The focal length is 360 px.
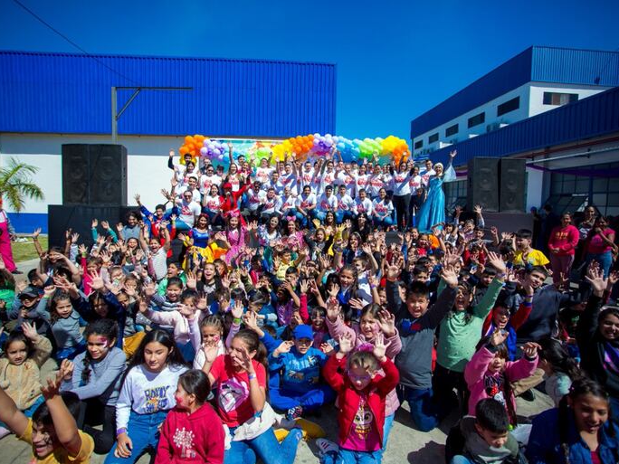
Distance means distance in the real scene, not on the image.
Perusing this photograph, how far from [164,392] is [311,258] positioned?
410cm

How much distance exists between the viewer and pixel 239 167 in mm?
9678

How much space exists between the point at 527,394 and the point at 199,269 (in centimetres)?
428

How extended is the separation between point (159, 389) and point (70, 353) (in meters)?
1.62

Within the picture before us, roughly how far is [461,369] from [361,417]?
121cm

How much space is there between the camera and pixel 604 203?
13276 millimetres

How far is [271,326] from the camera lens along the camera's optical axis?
169 inches

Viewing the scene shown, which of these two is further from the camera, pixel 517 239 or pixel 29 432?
pixel 517 239

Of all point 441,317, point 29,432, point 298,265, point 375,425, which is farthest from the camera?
point 298,265

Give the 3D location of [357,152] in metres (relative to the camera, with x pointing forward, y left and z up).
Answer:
(13.50, -1.84, 3.02)

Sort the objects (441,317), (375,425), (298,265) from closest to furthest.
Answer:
(375,425) < (441,317) < (298,265)

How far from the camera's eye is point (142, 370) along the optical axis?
270 centimetres

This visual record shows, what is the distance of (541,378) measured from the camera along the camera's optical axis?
339 cm

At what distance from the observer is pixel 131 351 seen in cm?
361

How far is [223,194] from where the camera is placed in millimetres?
8869

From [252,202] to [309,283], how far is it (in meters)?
5.01

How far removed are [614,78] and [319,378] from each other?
27.9 metres

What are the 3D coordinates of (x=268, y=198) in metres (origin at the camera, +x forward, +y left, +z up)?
(8.79, 1.01, 0.82)

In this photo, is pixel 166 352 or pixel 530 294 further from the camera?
pixel 530 294

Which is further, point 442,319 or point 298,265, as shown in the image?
point 298,265

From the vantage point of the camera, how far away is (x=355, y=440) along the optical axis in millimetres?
2529

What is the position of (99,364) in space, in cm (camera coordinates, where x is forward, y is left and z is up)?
(289, 168, -107)

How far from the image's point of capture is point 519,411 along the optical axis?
10.9 ft
